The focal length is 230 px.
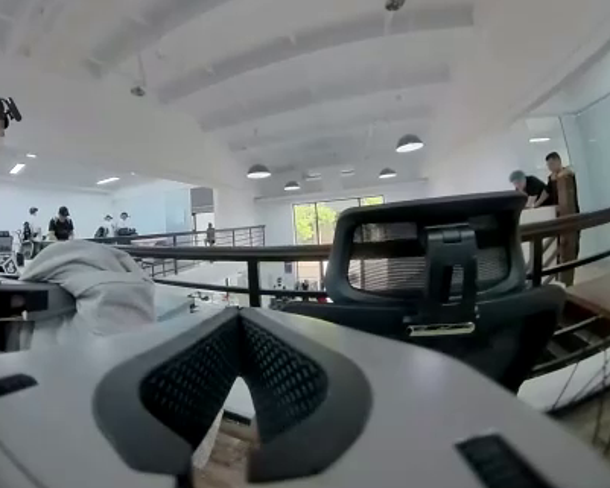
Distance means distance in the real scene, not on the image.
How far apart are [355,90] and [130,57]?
3.783m

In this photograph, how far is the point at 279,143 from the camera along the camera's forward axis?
5387 mm

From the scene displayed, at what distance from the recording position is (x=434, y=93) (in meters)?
3.739

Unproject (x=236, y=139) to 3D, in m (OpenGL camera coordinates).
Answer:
(-1.575, 2.534, -5.001)

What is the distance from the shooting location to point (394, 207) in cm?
36.7

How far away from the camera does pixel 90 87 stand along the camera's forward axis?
2.015 m

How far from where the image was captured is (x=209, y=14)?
1718mm

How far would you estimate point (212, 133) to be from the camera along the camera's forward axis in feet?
15.056

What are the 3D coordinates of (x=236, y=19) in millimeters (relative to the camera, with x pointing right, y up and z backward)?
(-654, 2715, -1909)

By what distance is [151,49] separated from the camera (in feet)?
6.323

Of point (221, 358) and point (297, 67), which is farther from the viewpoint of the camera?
point (297, 67)

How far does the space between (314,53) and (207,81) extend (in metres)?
1.797

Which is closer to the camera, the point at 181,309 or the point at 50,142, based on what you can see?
the point at 181,309

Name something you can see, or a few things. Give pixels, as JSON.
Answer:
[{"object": "black office chair", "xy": [441, 260]}]

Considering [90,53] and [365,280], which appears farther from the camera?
[90,53]

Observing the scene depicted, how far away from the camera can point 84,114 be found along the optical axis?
2.171 metres

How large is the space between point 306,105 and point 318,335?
474.3 cm

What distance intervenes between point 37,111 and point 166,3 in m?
2.566
